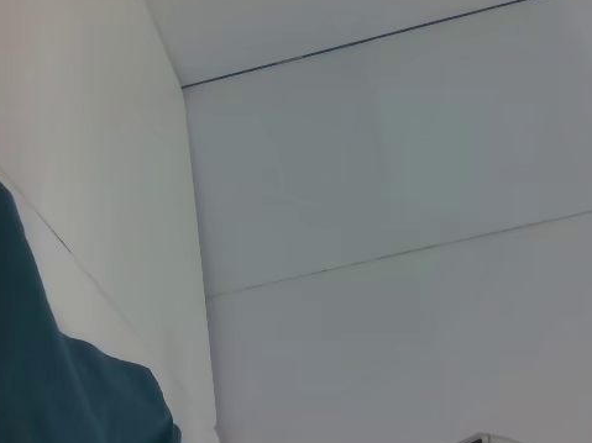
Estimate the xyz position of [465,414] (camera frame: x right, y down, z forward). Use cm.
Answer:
(19.2, 22.0, 86.5)

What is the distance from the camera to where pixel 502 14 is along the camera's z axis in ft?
3.769

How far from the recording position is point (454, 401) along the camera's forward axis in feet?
2.870

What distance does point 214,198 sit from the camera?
1094 millimetres

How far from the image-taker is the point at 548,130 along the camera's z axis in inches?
40.74

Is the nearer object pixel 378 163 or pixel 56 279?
pixel 56 279

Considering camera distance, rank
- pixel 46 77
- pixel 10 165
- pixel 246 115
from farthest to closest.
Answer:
pixel 246 115, pixel 46 77, pixel 10 165

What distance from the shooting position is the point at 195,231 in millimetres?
1058

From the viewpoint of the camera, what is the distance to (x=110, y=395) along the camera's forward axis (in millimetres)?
531

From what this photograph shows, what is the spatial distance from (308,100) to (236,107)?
0.369 feet

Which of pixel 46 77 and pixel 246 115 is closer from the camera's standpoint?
pixel 46 77

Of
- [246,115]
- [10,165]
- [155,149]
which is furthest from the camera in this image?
[246,115]

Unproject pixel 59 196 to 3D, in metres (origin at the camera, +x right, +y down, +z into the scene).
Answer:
(-0.173, -0.018, 0.546)

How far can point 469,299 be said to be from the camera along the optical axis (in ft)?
3.066

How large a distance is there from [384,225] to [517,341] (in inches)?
8.85

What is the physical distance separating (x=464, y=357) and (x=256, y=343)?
0.840 ft

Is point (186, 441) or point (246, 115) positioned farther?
point (246, 115)

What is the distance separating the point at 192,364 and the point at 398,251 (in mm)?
315

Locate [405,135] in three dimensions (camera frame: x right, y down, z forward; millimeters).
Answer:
(154, -122, 1076)

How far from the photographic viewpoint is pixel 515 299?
3.030ft

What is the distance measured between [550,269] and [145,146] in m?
0.507

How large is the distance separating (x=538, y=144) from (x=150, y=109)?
1.672 ft

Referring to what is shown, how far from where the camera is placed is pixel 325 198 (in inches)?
41.40
